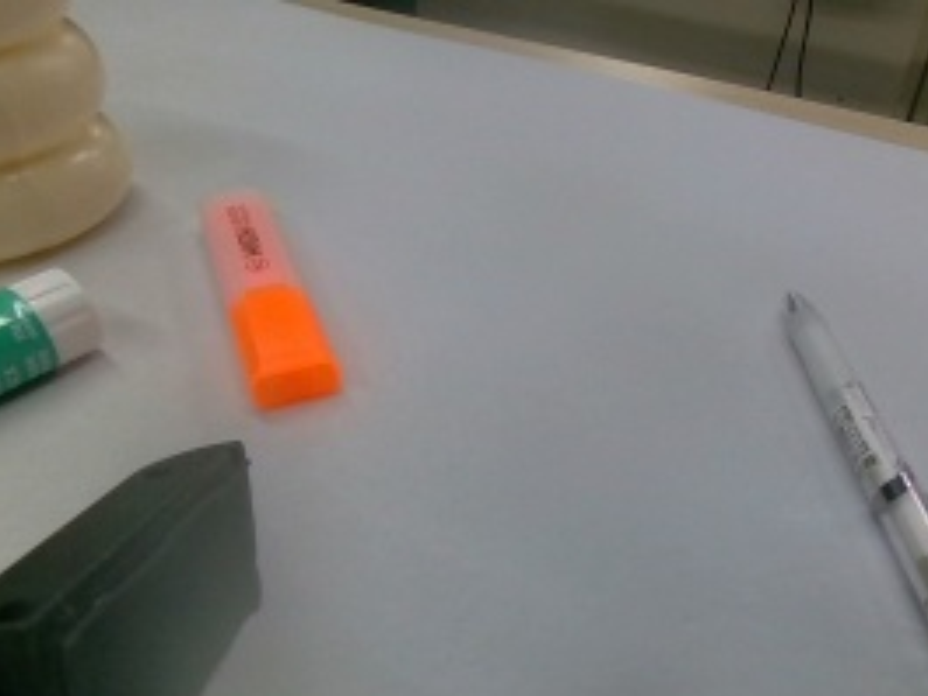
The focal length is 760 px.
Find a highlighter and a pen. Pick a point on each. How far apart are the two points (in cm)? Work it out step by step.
Highlighter: at (288, 361), depth: about 20.4 cm
Pen: at (922, 536), depth: about 17.2 cm
Offset in the image plane: about 15.9 cm
Depth offset = 20.4 - 17.2 = 3.2 cm
Straight-line distance = sqrt(offset in the image plane^2 + depth offset^2) = sqrt(15.9^2 + 3.2^2) = 16.2 cm
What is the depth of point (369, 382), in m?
0.217
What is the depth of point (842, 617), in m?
0.162
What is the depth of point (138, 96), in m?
0.388
